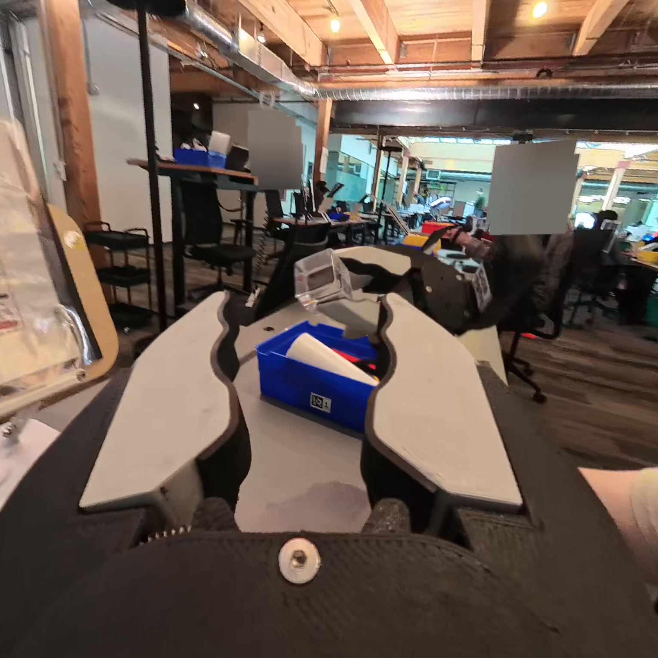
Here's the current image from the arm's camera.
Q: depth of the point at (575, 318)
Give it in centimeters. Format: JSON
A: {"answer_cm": 420.8}
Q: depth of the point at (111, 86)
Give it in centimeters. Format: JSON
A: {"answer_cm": 440.1}
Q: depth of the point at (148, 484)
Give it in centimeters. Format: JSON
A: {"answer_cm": 6.2}
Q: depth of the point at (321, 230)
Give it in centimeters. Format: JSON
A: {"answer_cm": 152.6}
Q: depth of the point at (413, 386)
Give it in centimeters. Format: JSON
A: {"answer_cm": 8.7}
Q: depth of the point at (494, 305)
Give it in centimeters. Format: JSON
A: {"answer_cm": 31.2}
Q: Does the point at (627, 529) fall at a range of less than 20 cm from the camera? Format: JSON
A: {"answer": false}
